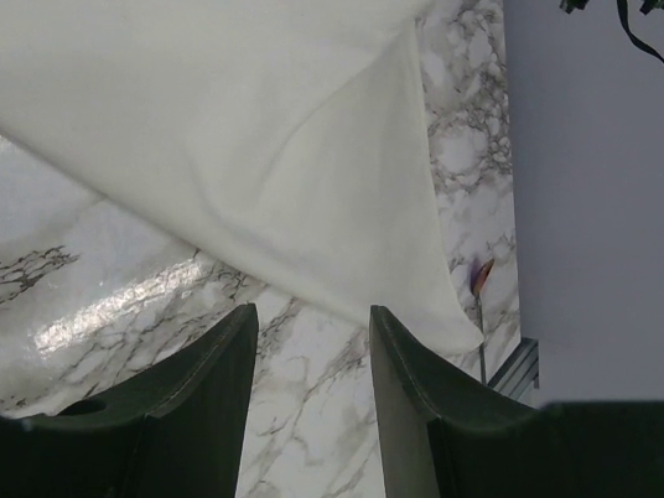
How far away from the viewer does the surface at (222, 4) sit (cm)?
about 30.2 cm
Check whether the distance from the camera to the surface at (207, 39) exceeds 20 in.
no
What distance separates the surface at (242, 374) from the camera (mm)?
about 119 mm
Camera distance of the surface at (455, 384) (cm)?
about 8.5 cm
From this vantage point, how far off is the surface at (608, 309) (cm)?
about 67.8 cm
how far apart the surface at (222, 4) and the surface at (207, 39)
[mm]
about 26 mm
